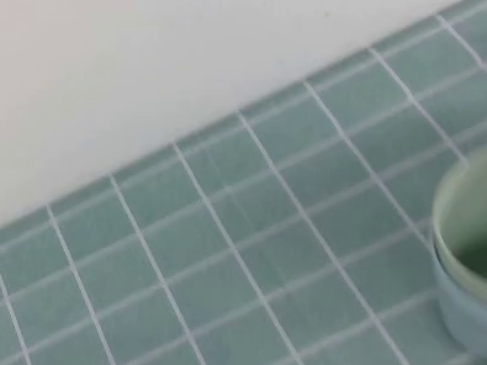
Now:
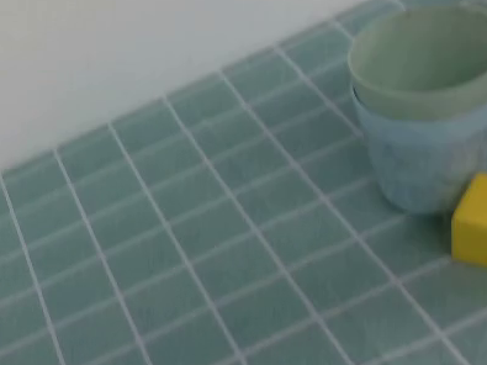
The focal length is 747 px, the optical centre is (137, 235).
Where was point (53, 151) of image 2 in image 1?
[47, 208]
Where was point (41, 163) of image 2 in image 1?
[35, 226]
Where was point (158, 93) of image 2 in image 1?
[168, 139]
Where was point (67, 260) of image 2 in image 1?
out of view
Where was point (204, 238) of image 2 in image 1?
[234, 361]
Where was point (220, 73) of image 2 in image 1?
[240, 116]
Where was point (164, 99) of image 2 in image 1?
[175, 147]
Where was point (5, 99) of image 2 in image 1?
out of view
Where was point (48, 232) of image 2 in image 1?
[50, 329]
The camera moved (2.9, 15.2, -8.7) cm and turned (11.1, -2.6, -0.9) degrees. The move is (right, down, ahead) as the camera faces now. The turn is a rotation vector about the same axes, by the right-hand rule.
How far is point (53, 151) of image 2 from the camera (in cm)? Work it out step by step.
Match in image 1: (47, 208)
Lens distortion: small
With the camera's turn undone = (47, 208) rotated by (-11.1, 2.6, 0.9) degrees = (80, 352)
Parallax in y = 352 - 151 = 201 px
Pixels from centre = 352 - 235 = 117 px
Depth = (focal length × move down - pixels from centre × move ahead) / parallax = (747 × 15.2 - 117 × (-8.7)) / 201 = (11354.4 - (-1017.9)) / 201 = 12372.3 / 201 = 61.6 cm
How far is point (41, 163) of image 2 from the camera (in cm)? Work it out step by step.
Match in image 1: (35, 226)
Lens distortion: small
With the camera's turn undone = (35, 226) rotated by (-11.1, 2.6, 0.9) degrees = (67, 371)
Parallax in y = 371 - 163 = 208 px
Pixels from centre = 371 - 235 = 136 px
Depth = (focal length × move down - pixels from centre × move ahead) / parallax = (747 × 15.2 - 136 × (-8.7)) / 208 = (11354.4 - (-1183.2)) / 208 = 12537.6 / 208 = 60.3 cm
